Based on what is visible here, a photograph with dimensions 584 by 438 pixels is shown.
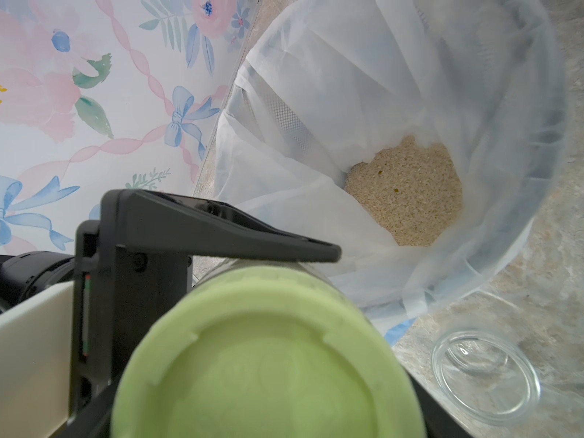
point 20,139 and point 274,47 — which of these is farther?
point 20,139

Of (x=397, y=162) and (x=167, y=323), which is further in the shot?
(x=397, y=162)

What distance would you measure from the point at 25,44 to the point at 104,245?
55.1cm

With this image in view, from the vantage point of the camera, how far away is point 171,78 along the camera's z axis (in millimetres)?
578

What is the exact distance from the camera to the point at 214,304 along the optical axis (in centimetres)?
5.6

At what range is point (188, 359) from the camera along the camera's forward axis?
0.191ft

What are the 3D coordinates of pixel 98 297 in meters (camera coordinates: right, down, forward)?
(-0.072, 0.027, 0.085)

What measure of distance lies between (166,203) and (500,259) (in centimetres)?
16.1

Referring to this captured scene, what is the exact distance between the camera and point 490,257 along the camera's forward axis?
0.14 m

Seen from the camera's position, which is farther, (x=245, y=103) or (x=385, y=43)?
(x=245, y=103)

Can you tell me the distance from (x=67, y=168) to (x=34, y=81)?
0.16 m

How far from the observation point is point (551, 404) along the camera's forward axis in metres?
0.31

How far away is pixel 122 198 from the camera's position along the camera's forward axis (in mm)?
83

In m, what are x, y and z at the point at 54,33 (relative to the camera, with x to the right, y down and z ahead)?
(-0.419, -0.306, 0.393)

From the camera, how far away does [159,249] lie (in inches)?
3.35

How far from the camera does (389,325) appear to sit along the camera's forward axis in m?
0.16

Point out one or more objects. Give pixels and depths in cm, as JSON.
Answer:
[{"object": "green lid", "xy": [264, 364], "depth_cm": 5.9}]

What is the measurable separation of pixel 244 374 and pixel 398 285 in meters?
0.13
